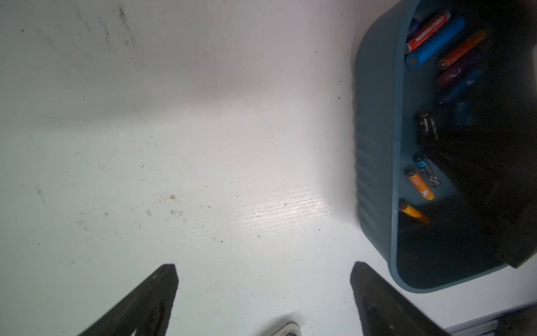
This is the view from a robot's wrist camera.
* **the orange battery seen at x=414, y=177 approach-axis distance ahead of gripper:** 12 centimetres
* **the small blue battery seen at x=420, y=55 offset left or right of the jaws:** right by 14 centimetres
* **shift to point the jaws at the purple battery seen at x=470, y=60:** right by 19 centimetres and up by 9 centimetres
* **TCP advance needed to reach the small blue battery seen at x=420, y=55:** 13 centimetres
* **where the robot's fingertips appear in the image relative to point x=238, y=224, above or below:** below
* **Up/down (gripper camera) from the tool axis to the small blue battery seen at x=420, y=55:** up
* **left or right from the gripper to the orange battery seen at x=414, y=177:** right
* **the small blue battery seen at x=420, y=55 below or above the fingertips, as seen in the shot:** above
